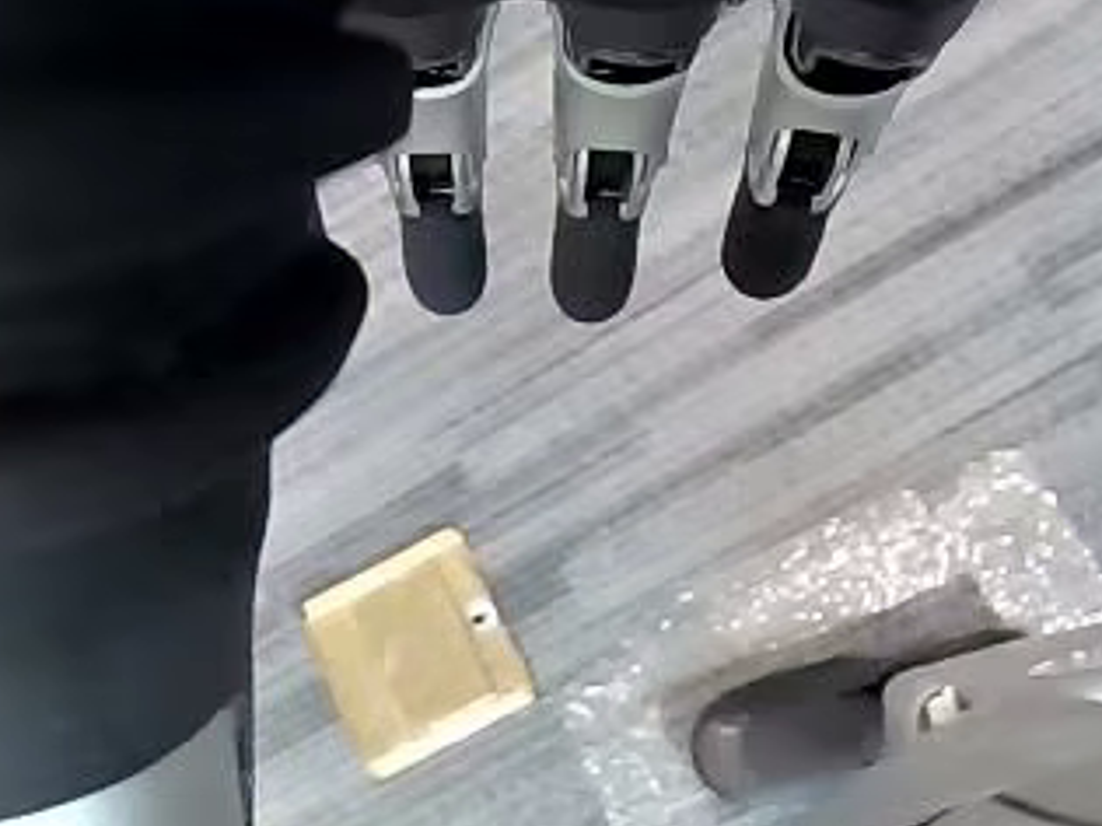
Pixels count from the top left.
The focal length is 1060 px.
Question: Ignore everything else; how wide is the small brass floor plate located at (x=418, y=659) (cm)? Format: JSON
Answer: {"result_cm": 11.0}

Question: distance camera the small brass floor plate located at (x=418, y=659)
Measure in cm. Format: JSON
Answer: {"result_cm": 61.9}

